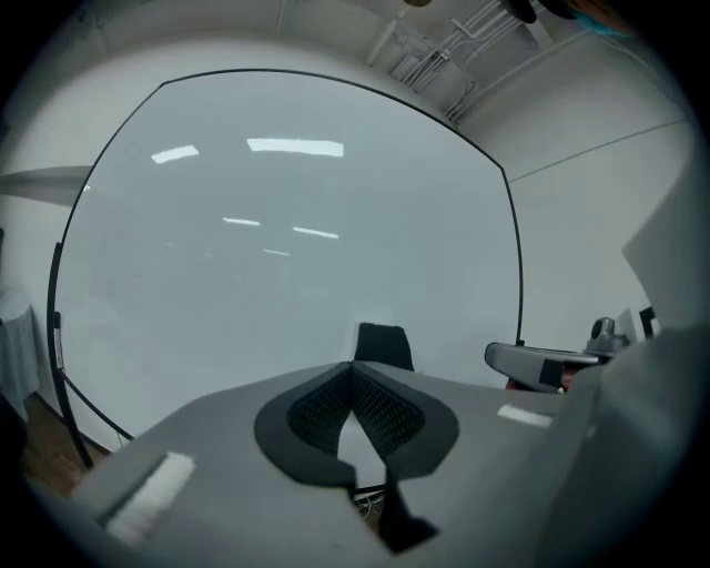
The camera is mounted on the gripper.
Measure the whiteboard seen at (288, 243) to the point at (205, 242), straight line. A rough figure will do. Write numbers in words.
Twelve centimetres
What distance is there between the point at (475, 224) and the point at (348, 259)? A rough figure will do. Write numbers in words.
Thirty centimetres
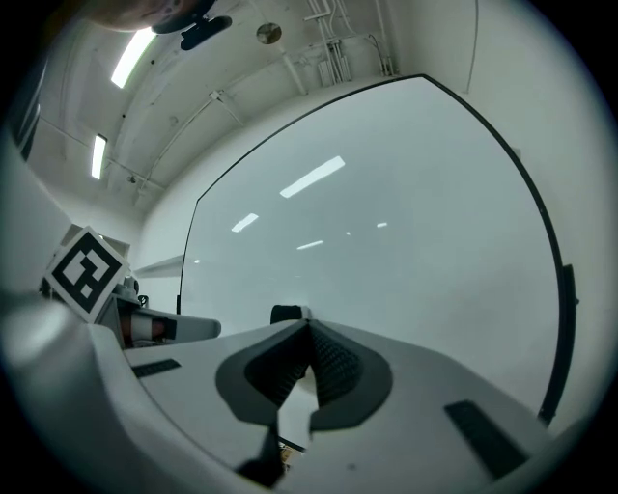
Measure the eraser seen at (286, 315) to the point at (206, 226), straight line. A rough figure will do. Write numbers in words.
Fifty-seven centimetres
What distance is there between the point at (180, 310) and the point at (344, 119)? A rough figure will do. Write numbers in words.
One hundred one centimetres
